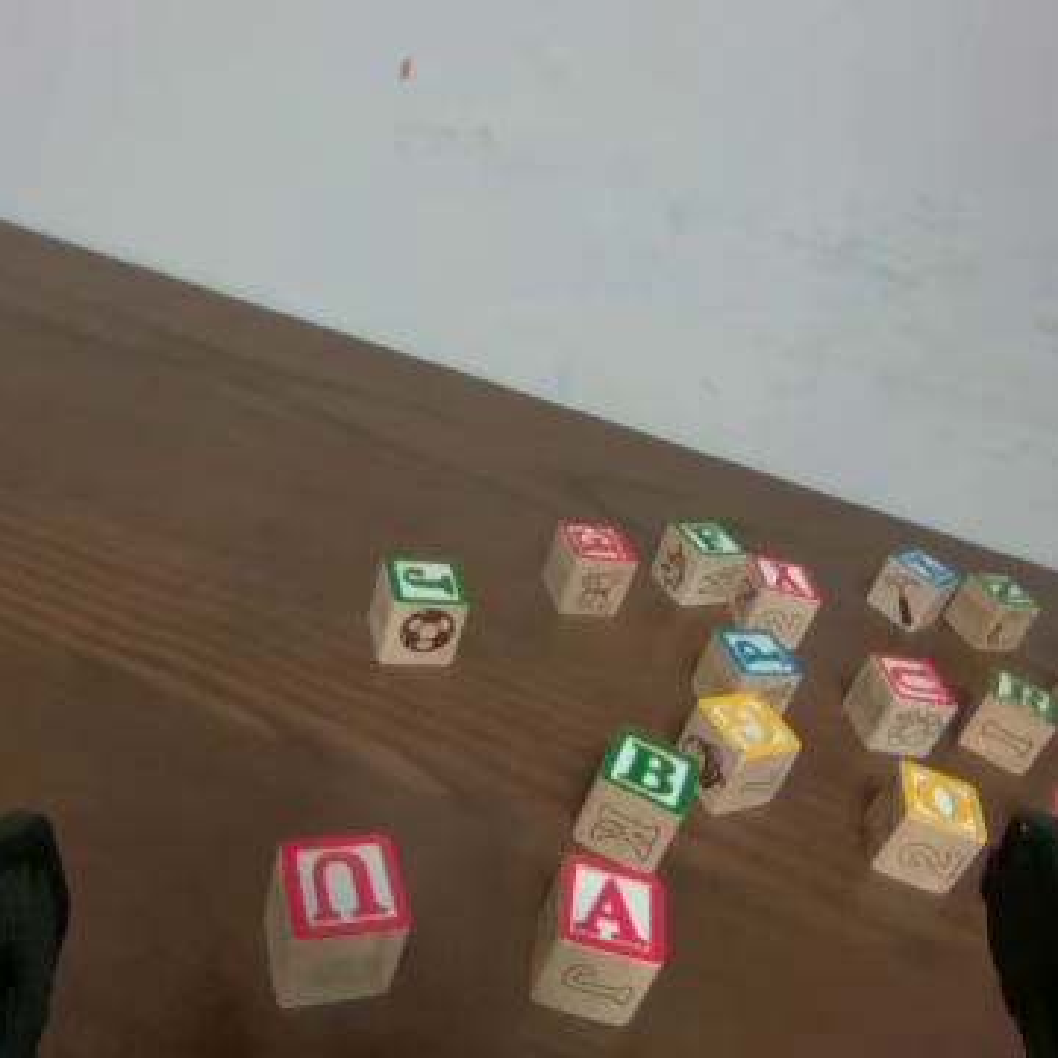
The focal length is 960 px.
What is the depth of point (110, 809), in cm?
28.4
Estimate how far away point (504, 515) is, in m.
0.491
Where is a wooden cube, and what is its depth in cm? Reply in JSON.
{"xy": [339, 921], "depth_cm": 24.0}
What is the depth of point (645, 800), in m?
0.304
